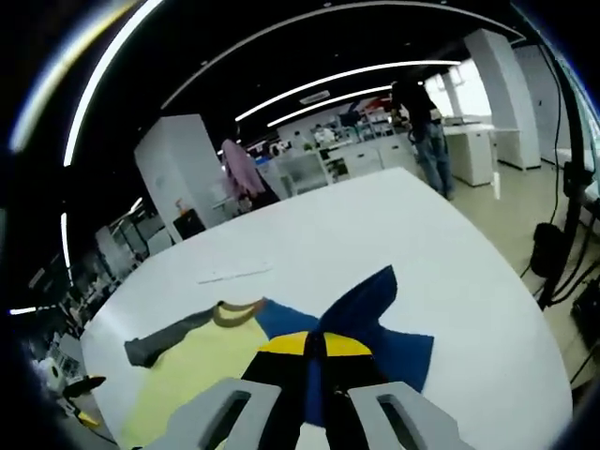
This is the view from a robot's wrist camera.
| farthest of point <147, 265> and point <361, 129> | point <361, 129> |
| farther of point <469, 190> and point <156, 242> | point <469, 190> |
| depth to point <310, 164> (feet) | 7.1 |
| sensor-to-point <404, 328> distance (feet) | 0.7 |
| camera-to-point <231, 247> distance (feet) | 2.3 |
